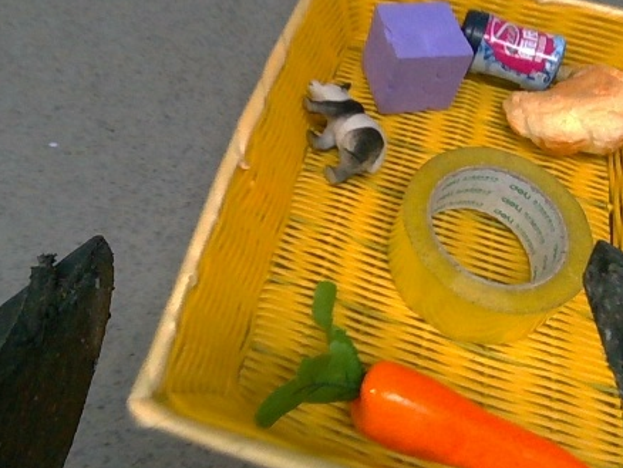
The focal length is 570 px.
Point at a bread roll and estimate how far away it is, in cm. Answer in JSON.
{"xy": [592, 113], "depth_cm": 38.2}
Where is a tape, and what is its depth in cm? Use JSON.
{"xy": [471, 307], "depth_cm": 29.7}
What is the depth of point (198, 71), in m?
0.465
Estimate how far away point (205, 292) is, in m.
0.287
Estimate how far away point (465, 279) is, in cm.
30.2
